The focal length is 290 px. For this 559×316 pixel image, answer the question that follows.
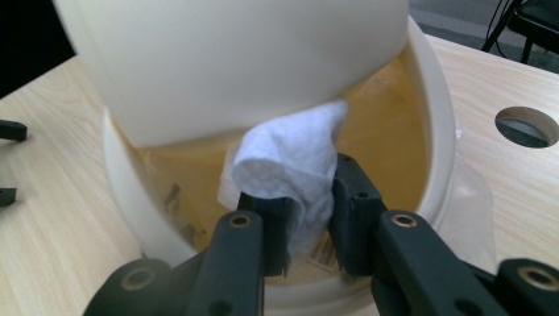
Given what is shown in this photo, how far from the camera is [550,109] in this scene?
265mm

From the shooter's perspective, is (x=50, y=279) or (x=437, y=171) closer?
(x=437, y=171)

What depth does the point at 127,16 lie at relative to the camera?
0.064 metres

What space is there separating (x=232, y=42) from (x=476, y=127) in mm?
278

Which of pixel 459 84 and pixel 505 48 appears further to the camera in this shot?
pixel 505 48

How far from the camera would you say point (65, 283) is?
0.791 feet

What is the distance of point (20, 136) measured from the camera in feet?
1.139

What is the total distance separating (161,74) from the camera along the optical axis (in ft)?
0.229

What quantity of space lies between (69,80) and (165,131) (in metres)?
0.448

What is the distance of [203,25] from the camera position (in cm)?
6.6

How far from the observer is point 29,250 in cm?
26.5

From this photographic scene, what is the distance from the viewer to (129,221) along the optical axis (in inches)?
3.33

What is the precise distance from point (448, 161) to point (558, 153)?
236 mm

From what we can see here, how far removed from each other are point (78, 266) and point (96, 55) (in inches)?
10.03

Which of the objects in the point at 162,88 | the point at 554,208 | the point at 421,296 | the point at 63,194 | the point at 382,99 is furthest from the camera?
the point at 63,194

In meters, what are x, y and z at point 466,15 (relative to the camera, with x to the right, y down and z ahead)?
(0.827, -0.631, 1.257)

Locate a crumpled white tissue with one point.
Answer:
[290,163]

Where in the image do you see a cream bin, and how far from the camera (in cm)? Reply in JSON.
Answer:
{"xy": [435, 119], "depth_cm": 9.1}

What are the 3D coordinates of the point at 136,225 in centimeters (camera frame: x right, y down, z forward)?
(-4.1, 2.0, 8.3)
